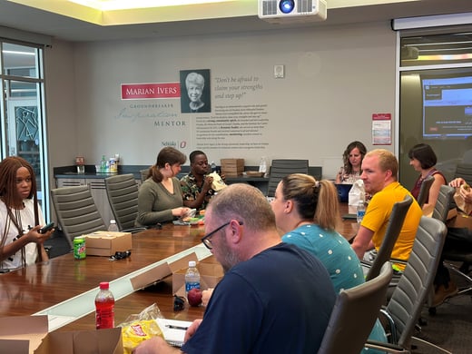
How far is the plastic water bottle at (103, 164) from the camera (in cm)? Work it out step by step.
Endpoints: (103, 155), (103, 172)
Actual size ≈ 24.6 cm
Size in the image = 172 − 155 = 17 px
Focal length ≈ 540 px
Distance from the camera = focal length × actual size / size in the image = 540 × 24.6 / 17 = 781.4 cm
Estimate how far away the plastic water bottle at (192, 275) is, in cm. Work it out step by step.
Endpoints: (192, 260), (192, 289)
Actual size ≈ 12.5 cm
Size in the image = 289 − 260 = 29 px
Distance from the camera = focal length × actual size / size in the image = 540 × 12.5 / 29 = 232.8 cm
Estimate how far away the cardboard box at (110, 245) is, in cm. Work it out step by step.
Endpoints: (85, 243), (132, 243)
Actual size ≈ 27.3 cm
Size in the image = 132 − 85 = 47 px
Distance from the camera = focal length × actual size / size in the image = 540 × 27.3 / 47 = 313.7 cm
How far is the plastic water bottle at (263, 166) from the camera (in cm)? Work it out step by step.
Endpoints: (263, 156), (262, 176)
Actual size ≈ 25.8 cm
Size in the image = √((263 − 262)² + (176 − 156)²) = 20 px
Distance from the camera = focal length × actual size / size in the image = 540 × 25.8 / 20 = 696.6 cm
